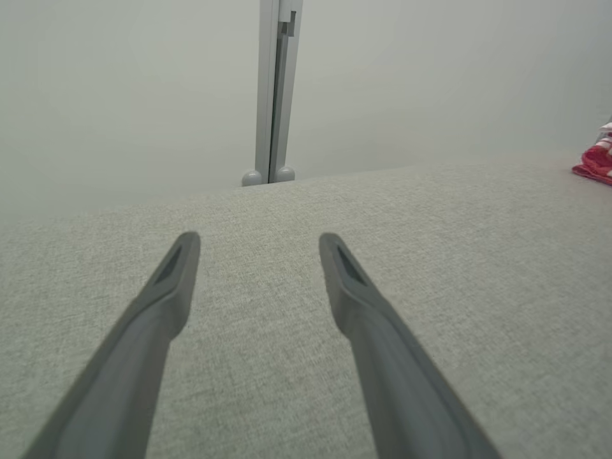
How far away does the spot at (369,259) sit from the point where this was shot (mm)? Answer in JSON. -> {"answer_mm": 203}
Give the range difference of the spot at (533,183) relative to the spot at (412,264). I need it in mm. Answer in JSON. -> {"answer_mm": 150}
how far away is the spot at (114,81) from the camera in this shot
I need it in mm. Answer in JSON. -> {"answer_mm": 410}
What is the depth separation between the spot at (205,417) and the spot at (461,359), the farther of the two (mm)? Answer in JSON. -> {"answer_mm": 35}
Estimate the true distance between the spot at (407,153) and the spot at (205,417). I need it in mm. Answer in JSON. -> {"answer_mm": 716}
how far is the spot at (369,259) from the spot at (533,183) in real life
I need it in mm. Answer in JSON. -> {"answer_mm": 260}
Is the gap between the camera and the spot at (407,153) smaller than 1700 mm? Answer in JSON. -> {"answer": true}
